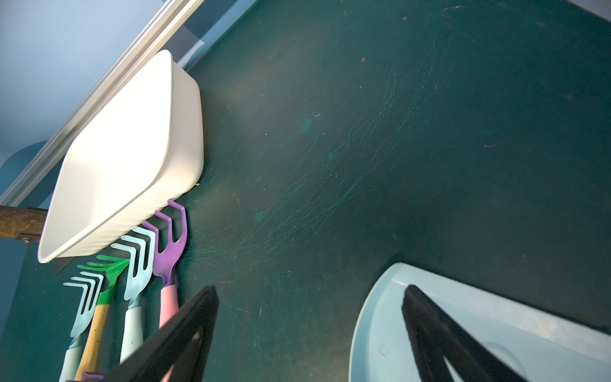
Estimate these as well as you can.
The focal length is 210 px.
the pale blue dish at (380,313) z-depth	17.0cm
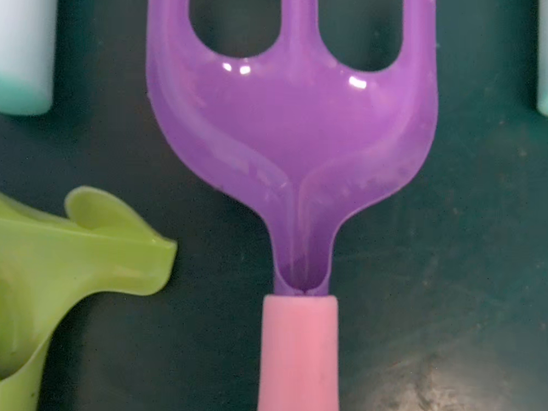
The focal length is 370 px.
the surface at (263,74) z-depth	9.3cm
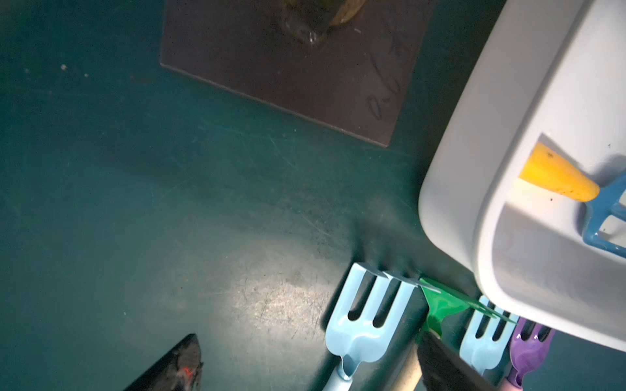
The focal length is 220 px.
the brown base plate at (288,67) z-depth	13.0cm
